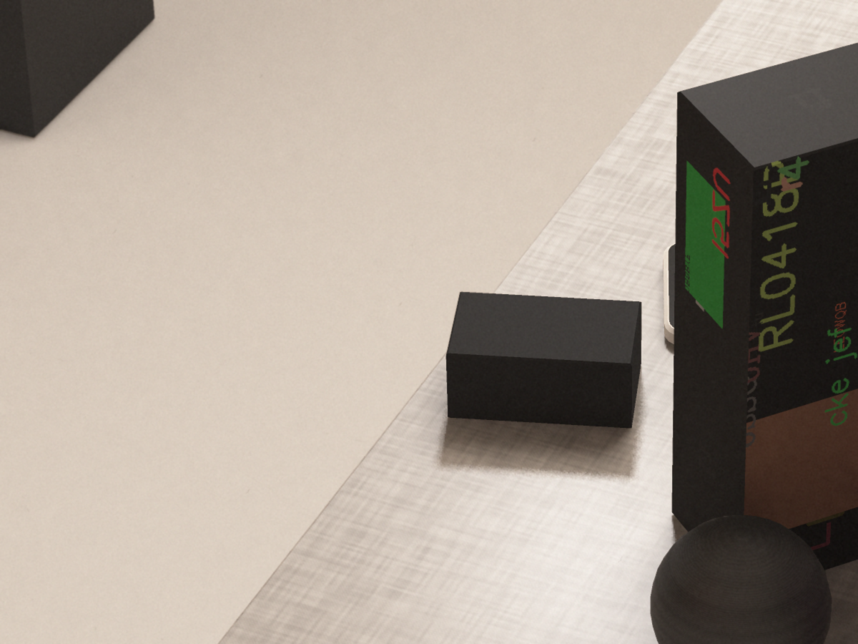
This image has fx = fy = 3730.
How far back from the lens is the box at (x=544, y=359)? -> 1.50 m
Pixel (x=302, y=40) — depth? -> 3.19 m
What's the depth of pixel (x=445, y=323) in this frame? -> 2.85 m
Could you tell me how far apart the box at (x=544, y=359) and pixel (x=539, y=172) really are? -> 1.52 m
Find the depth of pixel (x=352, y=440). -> 2.73 m
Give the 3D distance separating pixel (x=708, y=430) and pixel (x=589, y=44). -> 1.78 m
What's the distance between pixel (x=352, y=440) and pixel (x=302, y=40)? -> 0.57 m
